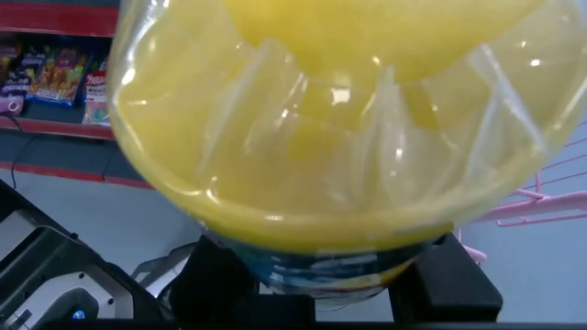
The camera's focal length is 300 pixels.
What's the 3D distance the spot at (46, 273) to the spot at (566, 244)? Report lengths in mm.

about 1542 mm

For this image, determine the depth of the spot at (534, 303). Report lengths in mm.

about 1076 mm

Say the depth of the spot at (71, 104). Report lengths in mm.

about 874 mm

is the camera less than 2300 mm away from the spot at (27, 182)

yep

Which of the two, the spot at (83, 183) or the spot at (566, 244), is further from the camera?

the spot at (83, 183)

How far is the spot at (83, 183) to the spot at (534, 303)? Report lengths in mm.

about 1904 mm

